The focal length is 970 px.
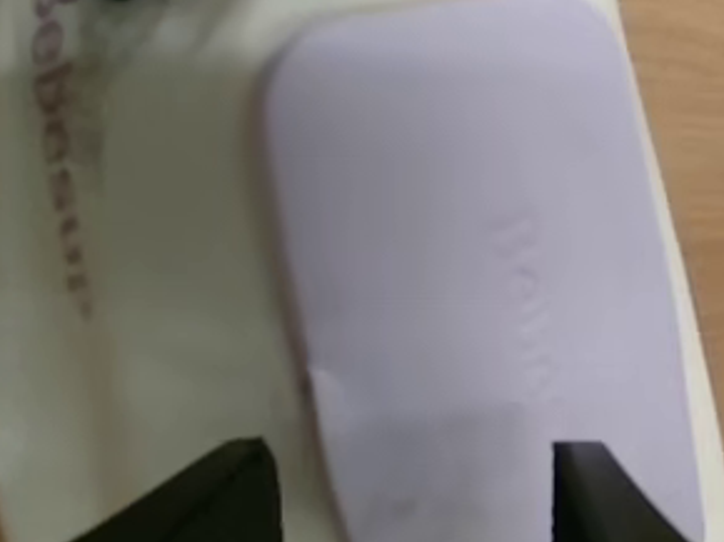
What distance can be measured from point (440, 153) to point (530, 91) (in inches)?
0.76

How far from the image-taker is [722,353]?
279 mm

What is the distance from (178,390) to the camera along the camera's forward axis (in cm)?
13.5

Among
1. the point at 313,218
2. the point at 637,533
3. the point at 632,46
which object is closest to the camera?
the point at 637,533

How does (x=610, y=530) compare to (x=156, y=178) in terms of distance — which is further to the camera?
(x=156, y=178)

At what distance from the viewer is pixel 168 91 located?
0.130 m

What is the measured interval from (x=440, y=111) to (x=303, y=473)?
0.171ft

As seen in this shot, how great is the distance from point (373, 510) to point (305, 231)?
0.039 m

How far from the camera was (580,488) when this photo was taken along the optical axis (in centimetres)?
9.8

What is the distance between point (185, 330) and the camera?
0.133 m

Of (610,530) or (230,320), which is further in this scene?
(230,320)

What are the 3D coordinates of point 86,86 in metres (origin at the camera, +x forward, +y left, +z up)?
(0.137, 0.037, 0.025)

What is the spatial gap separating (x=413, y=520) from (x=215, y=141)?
0.058m

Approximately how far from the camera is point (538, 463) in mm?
147

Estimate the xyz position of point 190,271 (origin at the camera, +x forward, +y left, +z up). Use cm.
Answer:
(13.1, 2.2, 0.0)

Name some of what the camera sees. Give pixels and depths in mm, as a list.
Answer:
- lid (473, 278): 139 mm

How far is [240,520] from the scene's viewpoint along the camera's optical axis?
0.110 metres

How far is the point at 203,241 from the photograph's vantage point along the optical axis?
13.0 centimetres
